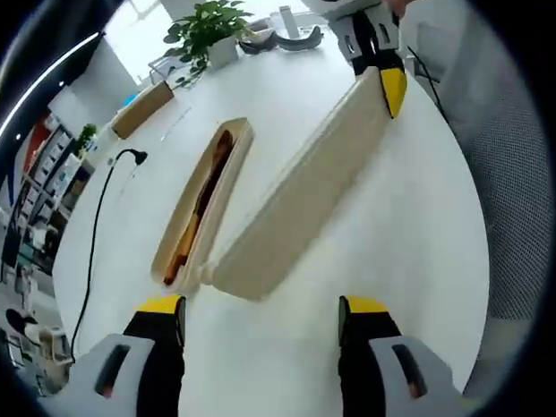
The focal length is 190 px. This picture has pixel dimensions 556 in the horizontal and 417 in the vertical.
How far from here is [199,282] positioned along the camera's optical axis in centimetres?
16.4

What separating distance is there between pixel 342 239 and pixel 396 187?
0.258 feet

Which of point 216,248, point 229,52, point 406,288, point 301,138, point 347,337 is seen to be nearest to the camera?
point 347,337

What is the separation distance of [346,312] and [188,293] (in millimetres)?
150

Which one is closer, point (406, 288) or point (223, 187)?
point (406, 288)

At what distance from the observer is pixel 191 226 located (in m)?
0.184

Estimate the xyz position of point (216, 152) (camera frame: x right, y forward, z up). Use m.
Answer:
(-0.082, 0.237, 0.075)

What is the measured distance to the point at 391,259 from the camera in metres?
0.130

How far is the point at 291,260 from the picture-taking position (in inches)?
5.88

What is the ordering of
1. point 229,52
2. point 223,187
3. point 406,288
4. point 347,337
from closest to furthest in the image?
point 347,337 → point 406,288 → point 223,187 → point 229,52

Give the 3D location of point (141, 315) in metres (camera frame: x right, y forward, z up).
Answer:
(-0.067, 0.065, -0.053)

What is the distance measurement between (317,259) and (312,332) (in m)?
0.060

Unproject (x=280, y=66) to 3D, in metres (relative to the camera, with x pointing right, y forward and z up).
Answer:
(0.012, 0.432, 0.405)

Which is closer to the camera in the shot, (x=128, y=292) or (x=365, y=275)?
(x=365, y=275)

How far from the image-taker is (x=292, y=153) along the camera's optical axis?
0.218 metres

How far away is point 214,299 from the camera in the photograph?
15.2 cm

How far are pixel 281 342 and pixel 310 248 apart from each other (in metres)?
0.081

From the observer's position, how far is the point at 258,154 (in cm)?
23.4

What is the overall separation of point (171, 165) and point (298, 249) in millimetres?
271

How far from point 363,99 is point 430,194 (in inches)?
4.43

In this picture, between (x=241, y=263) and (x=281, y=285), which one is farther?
(x=281, y=285)

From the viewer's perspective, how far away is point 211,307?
5.84 inches

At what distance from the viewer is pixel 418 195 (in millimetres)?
149
